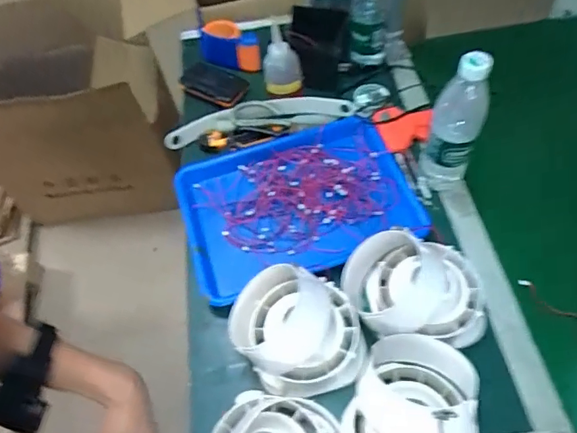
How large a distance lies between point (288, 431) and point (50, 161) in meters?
1.203

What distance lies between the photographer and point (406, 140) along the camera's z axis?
0.779m

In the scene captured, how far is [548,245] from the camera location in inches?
29.75

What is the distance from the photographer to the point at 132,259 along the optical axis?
1619mm

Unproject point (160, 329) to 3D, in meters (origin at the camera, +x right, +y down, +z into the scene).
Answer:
(-0.424, 0.373, 1.600)

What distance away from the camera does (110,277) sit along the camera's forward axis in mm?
1613

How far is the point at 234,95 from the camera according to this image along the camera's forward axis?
85.3 cm

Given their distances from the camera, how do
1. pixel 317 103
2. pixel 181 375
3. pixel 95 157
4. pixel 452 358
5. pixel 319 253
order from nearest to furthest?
pixel 452 358 < pixel 319 253 < pixel 317 103 < pixel 95 157 < pixel 181 375

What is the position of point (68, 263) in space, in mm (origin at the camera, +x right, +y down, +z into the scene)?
(-730, 157, 1603)

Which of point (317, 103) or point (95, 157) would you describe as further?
point (95, 157)

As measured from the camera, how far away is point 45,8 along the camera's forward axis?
4.844 feet

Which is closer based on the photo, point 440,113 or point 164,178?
point 440,113

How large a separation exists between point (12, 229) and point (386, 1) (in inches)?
55.04

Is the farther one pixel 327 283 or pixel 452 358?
pixel 327 283

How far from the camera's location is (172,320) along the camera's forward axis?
5.284 ft

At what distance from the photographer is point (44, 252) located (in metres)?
1.601

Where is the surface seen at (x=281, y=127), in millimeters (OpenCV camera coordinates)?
(-12, -153, 818)

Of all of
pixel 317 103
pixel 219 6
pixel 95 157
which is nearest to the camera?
pixel 317 103

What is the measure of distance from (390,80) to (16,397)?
69.3 centimetres

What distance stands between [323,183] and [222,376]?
0.318 metres

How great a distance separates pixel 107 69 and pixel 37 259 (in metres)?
0.659

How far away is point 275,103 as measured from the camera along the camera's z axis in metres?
0.818

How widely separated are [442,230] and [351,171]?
0.560 ft
